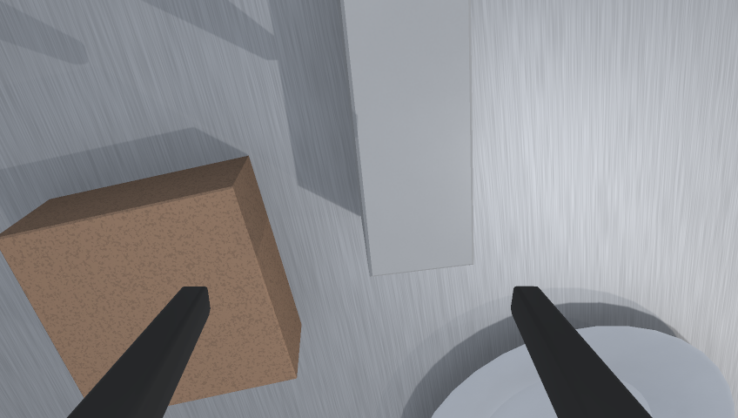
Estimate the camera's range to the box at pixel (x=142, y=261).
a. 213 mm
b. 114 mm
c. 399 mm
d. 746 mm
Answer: a.
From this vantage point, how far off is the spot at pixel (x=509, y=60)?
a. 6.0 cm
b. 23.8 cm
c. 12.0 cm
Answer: b.
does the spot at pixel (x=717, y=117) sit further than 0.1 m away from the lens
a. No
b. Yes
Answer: b.
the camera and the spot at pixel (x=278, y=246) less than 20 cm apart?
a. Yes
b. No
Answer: b.
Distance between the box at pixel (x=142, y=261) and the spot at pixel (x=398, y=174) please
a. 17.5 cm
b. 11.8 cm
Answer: b.
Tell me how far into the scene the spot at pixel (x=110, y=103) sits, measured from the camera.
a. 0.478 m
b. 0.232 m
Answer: b.
